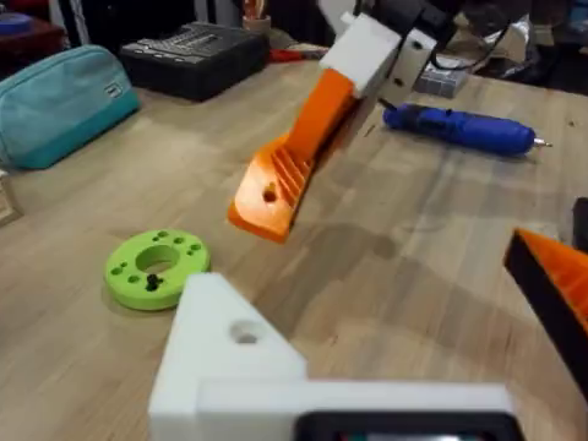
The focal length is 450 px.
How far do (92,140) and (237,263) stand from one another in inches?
12.78

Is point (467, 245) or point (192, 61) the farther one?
point (192, 61)

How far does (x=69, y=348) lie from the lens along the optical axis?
342 mm

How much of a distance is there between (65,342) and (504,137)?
21.52 inches

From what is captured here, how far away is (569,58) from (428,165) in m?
1.405

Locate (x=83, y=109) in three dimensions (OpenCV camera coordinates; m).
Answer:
(-0.275, -0.145, 0.593)

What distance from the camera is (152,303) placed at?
36.3 centimetres

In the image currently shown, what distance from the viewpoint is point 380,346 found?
0.350 metres

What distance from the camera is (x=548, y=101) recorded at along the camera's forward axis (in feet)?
2.513

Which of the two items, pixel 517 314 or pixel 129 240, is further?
pixel 129 240

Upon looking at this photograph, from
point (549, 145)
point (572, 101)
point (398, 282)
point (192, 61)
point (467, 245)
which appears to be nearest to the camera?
point (398, 282)

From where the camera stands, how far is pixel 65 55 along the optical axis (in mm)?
587

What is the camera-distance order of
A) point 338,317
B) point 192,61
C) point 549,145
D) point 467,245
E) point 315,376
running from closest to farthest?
point 315,376 < point 338,317 < point 467,245 < point 549,145 < point 192,61

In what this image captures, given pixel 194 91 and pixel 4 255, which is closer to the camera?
pixel 4 255

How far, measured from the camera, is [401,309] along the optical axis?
1.251ft

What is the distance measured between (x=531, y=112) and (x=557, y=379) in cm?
53.7

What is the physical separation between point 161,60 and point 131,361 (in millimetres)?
519

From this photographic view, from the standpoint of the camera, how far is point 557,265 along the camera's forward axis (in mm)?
142

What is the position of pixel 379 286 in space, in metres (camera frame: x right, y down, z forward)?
(0.077, 0.059, 0.402)

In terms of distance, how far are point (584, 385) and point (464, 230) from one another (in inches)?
14.35

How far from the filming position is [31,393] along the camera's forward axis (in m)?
0.312

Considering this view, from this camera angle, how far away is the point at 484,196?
52.5 centimetres

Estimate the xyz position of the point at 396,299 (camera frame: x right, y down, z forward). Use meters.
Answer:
(0.090, 0.070, 0.390)
